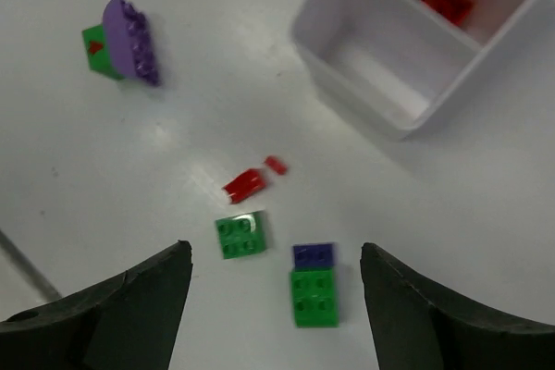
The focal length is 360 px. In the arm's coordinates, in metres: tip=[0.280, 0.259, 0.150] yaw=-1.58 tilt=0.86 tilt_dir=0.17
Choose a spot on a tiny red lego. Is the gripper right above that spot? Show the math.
Tiny red lego: pixel (250, 181)
Going straight down, the gripper lands at: (318, 223)
Error right in the picture ≈ -0.051 m
Error up in the picture ≈ 0.033 m
Picture right, in the arm's axes = (cos(yaw), sin(yaw)) = (cos(-1.58), sin(-1.58)) = (-0.009, -1.000)
Picture up, in the arm's axes = (-sin(yaw), cos(yaw)) = (1.000, -0.009)
Move = error right · picture right + error up · picture up = -0.051 · (-0.009, -1.000) + 0.033 · (1.000, -0.009) = (0.033, 0.051) m
New position = tip + move = (0.280, 0.259) + (0.033, 0.051) = (0.313, 0.310) m
Distance to move = √(0.033² + 0.051²) = 0.061 m
Lined up (within 0.02 m)? 0.061 ≥ 0.02, so no
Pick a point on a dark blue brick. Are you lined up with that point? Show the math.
Dark blue brick: pixel (308, 255)
Going straight down, the gripper lands at: (318, 223)
Error right in the picture ≈ -0.006 m
Error up in the picture ≈ -0.024 m
Picture right, in the arm's axes = (cos(yaw), sin(yaw)) = (cos(-1.58), sin(-1.58)) = (-0.009, -1.000)
Picture up, in the arm's axes = (-sin(yaw), cos(yaw)) = (1.000, -0.009)
Move = error right · picture right + error up · picture up = -0.006 · (-0.009, -1.000) + (-0.024) · (1.000, -0.009) = (-0.024, 0.006) m
New position = tip + move = (0.280, 0.259) + (-0.024, 0.006) = (0.256, 0.265) m
Distance to move = √((-0.024)² + 0.006²) = 0.025 m
Lined up (within 0.02 m)? 0.025 ≥ 0.02, so no
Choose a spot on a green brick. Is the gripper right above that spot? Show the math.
Green brick: pixel (312, 286)
Going straight down, the gripper lands at: (318, 223)
Error right in the picture ≈ -0.001 m
Error up in the picture ≈ -0.043 m
Picture right, in the arm's axes = (cos(yaw), sin(yaw)) = (cos(-1.58), sin(-1.58)) = (-0.009, -1.000)
Picture up, in the arm's axes = (-sin(yaw), cos(yaw)) = (1.000, -0.009)
Move = error right · picture right + error up · picture up = -0.001 · (-0.009, -1.000) + (-0.043) · (1.000, -0.009) = (-0.043, 0.001) m
New position = tip + move = (0.280, 0.259) + (-0.043, 0.001) = (0.237, 0.260) m
Distance to move = √((-0.043)² + 0.001²) = 0.043 m
Lined up (within 0.02 m)? 0.043 ≥ 0.02, so no
